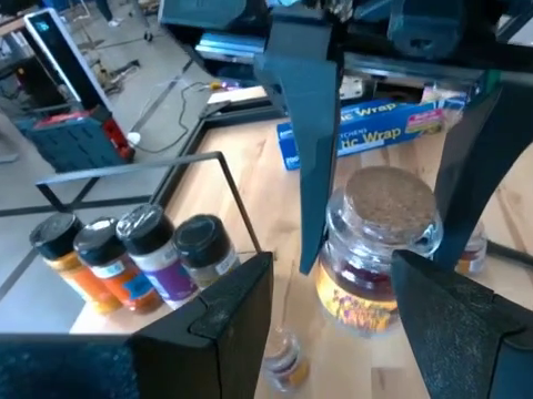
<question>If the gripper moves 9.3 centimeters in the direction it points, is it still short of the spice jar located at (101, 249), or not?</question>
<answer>yep</answer>
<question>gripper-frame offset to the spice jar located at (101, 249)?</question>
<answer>Move 7 inches to the left, 4 inches down and 7 inches forward.</answer>
